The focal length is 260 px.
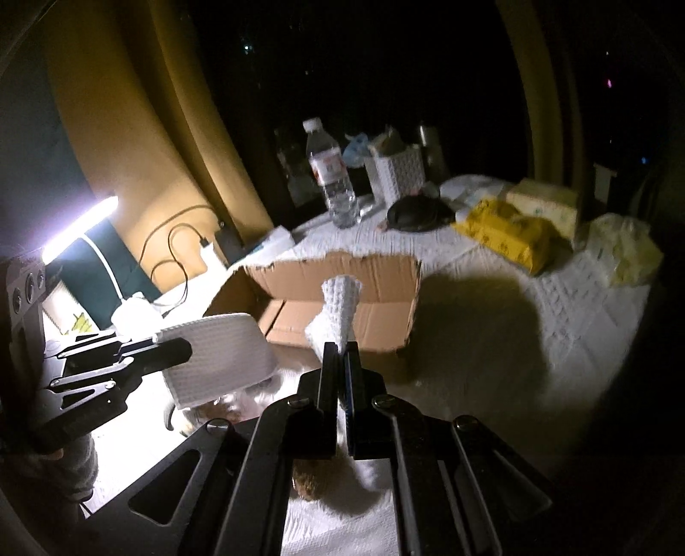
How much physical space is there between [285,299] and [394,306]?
0.163m

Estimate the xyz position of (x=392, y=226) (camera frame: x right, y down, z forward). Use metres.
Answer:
(0.090, -0.090, 0.433)

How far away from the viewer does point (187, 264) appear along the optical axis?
0.502 meters

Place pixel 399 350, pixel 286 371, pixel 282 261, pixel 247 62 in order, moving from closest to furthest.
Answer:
pixel 399 350 → pixel 286 371 → pixel 282 261 → pixel 247 62

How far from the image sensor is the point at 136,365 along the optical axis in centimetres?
12.4

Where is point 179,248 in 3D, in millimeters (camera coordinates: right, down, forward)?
(-332, -64, 473)

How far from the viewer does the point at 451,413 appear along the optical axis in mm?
199

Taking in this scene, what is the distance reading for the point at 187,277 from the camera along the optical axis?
1.705ft

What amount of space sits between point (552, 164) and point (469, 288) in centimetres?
61.9

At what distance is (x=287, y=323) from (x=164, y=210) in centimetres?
33.3

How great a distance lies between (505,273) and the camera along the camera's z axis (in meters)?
0.300

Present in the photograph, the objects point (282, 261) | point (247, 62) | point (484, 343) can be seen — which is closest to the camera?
point (484, 343)

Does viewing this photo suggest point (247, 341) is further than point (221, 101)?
No

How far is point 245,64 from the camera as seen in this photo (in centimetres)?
38.1

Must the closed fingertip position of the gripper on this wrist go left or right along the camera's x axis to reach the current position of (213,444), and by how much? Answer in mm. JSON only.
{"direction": "left", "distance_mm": 37}

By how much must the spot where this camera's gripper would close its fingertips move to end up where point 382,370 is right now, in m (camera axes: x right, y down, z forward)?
(0.038, 0.045, 0.095)

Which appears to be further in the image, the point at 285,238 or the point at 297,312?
the point at 285,238

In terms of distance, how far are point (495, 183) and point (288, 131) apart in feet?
1.482

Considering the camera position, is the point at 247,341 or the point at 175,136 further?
the point at 175,136

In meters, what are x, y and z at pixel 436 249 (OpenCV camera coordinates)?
(0.149, -0.046, 0.385)

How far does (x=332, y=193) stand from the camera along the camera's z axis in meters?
0.475

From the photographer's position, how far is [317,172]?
0.447 metres

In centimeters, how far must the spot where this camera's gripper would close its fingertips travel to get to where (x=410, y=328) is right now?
9.4

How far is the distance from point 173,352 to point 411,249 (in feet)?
1.162

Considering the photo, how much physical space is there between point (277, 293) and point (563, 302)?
0.393m

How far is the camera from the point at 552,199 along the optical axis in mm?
275

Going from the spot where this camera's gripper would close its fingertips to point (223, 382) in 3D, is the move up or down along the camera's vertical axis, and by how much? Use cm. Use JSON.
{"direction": "down", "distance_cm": 4.2}
